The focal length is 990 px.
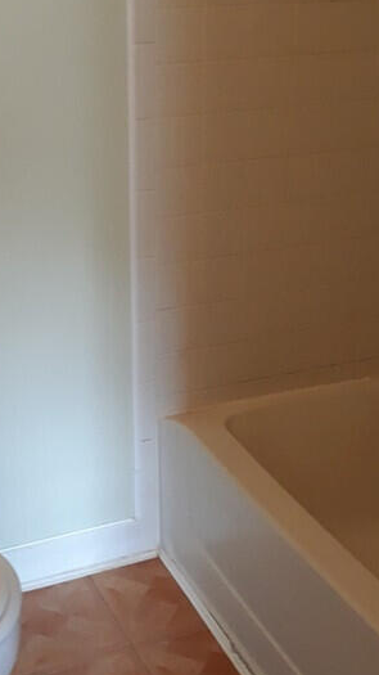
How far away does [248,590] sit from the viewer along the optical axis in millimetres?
2114

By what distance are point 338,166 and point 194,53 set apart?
46cm

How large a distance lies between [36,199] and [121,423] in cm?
60

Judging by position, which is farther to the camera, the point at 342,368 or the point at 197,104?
the point at 342,368

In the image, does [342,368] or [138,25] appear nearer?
[138,25]

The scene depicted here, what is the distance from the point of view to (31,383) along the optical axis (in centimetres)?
224

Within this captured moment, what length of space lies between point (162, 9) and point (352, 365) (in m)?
1.03

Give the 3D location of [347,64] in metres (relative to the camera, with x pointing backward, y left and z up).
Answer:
(-2.29, -0.36, 0.62)

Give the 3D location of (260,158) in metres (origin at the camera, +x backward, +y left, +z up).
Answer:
(-2.28, -0.16, 0.41)

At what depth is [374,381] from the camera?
2559 millimetres

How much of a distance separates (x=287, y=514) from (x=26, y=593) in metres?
0.76

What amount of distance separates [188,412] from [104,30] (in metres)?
0.91

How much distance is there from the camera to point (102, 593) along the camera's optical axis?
238 centimetres

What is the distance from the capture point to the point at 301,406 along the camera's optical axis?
245 centimetres

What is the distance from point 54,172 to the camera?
2.10 metres

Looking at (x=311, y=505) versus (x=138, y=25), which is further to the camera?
(x=311, y=505)

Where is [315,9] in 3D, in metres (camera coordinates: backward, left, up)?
(-2.22, -0.28, 0.73)

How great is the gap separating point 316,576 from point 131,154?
97cm

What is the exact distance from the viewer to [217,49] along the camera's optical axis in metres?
2.15

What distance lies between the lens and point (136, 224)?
7.27 feet

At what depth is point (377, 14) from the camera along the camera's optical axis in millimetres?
2279
